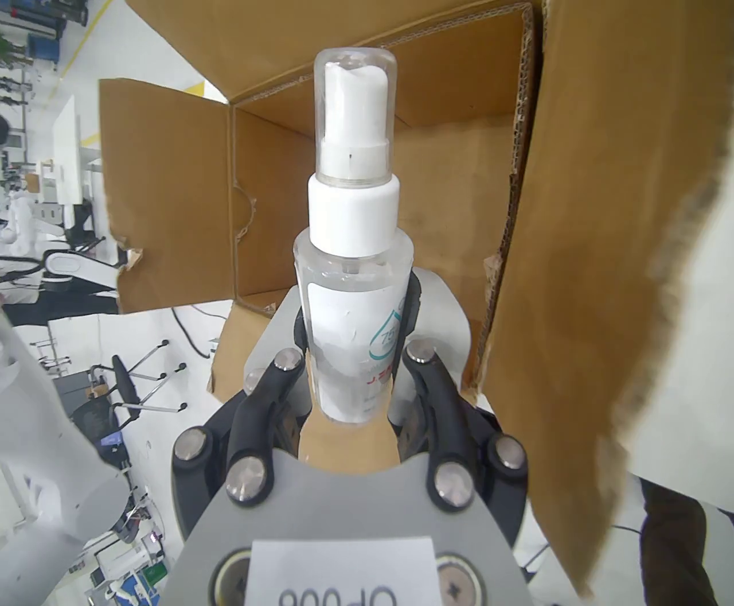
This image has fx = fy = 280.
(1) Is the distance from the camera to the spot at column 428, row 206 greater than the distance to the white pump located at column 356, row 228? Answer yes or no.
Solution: yes
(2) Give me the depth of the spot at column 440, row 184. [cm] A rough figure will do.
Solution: approximately 32cm
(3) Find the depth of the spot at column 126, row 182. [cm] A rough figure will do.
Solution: approximately 25cm
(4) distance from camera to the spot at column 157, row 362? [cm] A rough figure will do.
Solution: approximately 275cm
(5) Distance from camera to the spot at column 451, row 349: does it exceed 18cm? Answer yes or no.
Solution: no
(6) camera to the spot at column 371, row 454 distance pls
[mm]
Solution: approximately 210mm
